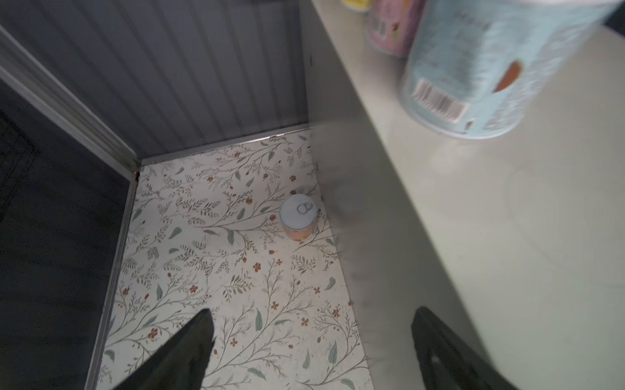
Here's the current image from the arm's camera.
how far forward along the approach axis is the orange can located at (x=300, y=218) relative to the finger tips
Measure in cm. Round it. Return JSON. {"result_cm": 30}
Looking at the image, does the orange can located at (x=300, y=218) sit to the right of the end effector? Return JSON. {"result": false}
